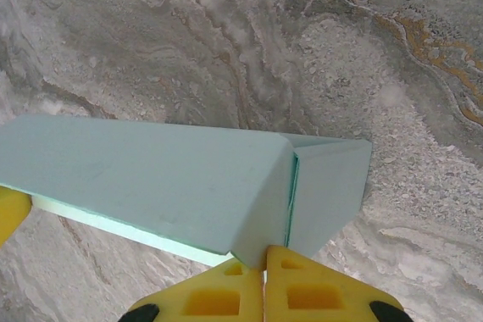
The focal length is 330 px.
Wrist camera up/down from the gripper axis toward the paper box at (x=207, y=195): up
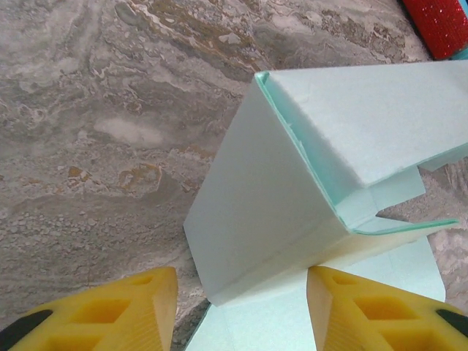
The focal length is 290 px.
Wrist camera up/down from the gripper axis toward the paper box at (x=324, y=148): up
